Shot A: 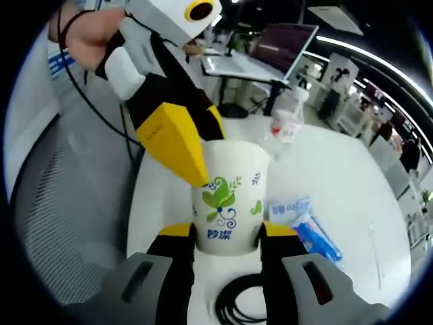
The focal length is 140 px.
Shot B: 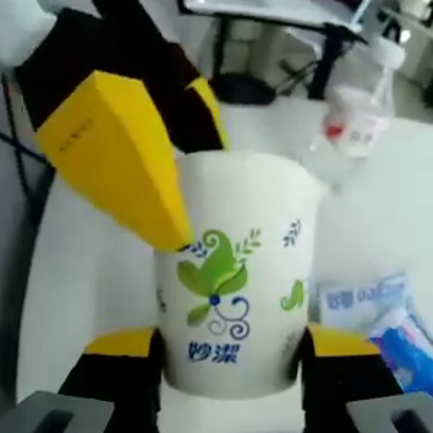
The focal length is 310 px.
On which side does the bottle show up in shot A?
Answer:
right
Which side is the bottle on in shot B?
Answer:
right
